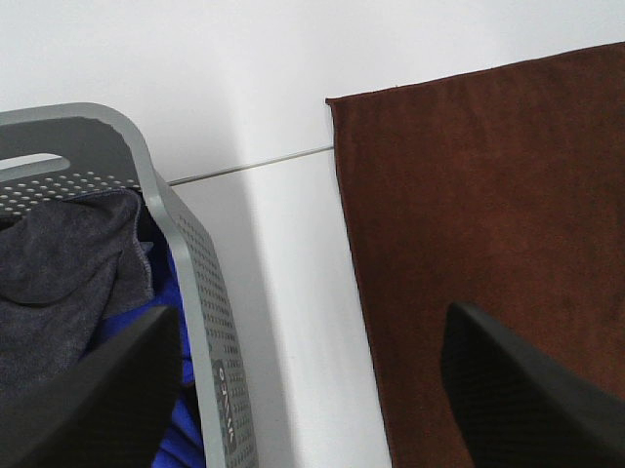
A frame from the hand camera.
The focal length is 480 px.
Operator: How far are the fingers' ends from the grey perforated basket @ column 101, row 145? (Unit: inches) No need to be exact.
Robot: 10
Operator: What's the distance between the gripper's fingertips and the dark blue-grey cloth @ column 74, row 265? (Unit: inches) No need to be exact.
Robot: 12
